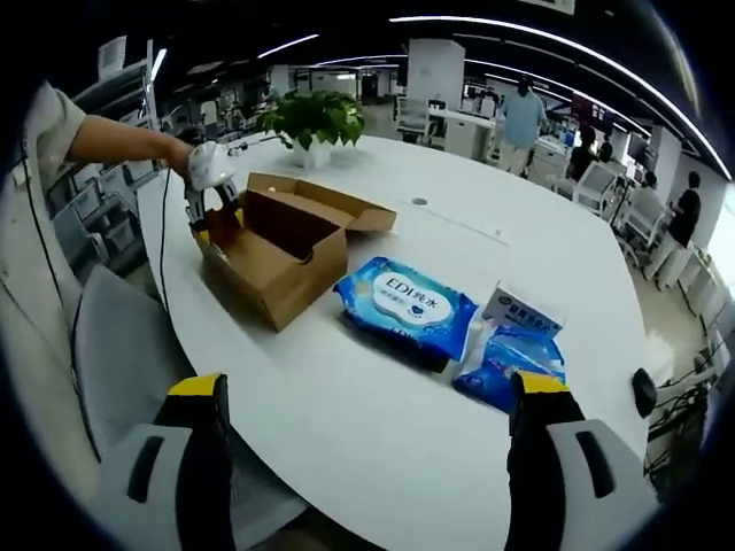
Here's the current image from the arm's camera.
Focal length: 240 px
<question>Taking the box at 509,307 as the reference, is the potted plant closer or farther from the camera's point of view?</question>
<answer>farther</answer>
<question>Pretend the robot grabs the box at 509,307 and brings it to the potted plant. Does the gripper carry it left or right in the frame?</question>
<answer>left</answer>
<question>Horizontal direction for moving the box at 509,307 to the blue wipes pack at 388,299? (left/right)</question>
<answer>left</answer>
